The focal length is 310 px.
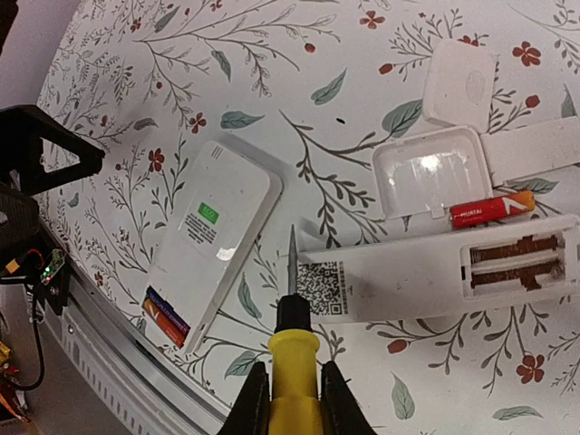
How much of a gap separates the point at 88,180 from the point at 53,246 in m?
0.105

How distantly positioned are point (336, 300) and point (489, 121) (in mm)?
118

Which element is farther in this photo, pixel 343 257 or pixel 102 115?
pixel 102 115

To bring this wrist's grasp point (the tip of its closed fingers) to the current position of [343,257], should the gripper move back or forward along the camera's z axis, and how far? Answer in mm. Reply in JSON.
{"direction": "forward", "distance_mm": 44}

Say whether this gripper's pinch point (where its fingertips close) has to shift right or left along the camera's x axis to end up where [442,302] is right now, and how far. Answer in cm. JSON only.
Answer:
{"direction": "right", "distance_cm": 6.4}

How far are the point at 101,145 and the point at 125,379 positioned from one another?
219 millimetres

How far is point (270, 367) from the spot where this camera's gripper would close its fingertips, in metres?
0.089

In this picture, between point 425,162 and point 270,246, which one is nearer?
point 425,162

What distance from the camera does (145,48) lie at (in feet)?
0.767

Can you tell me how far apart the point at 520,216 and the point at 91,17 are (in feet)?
1.628

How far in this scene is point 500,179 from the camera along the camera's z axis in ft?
0.410

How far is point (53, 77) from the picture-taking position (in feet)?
1.064

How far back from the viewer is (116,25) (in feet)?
0.860

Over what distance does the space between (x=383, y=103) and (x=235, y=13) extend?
13.6 centimetres

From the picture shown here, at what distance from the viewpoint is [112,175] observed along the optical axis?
239 mm

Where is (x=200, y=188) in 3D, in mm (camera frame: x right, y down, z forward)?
(-54, -17, 180)

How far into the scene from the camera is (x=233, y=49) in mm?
193

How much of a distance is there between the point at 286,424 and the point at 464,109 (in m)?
0.151

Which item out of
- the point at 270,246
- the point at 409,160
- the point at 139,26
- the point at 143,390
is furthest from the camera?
the point at 139,26

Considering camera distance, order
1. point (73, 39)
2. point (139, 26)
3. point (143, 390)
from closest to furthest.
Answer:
1. point (143, 390)
2. point (139, 26)
3. point (73, 39)

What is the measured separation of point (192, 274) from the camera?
0.180 m

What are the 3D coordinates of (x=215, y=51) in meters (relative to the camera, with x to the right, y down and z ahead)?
(-0.055, -0.120, 0.199)

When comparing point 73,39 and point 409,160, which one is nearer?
point 409,160

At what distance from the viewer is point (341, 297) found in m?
0.136

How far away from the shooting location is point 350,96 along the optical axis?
0.523 feet

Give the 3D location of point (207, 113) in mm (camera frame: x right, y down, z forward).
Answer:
(-57, -69, 198)

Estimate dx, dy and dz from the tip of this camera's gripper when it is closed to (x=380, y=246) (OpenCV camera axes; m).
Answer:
(0.037, -0.039, 0.038)
